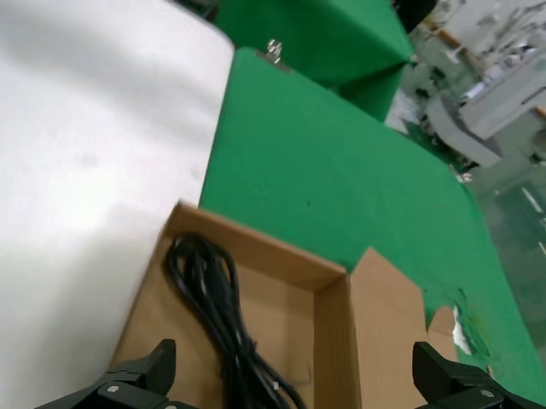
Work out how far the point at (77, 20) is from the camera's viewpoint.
Maybe 39.8 cm.
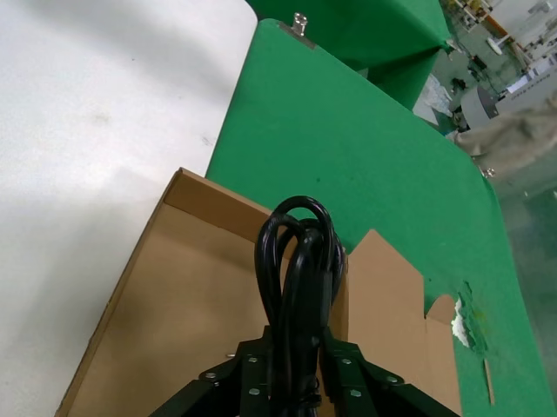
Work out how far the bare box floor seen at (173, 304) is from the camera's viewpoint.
Maybe 27.7 cm.
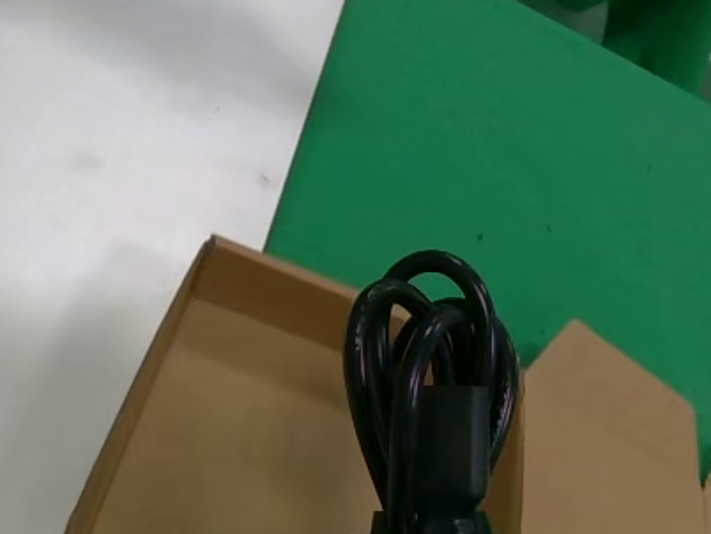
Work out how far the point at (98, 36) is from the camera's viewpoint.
Maybe 44.7 cm.
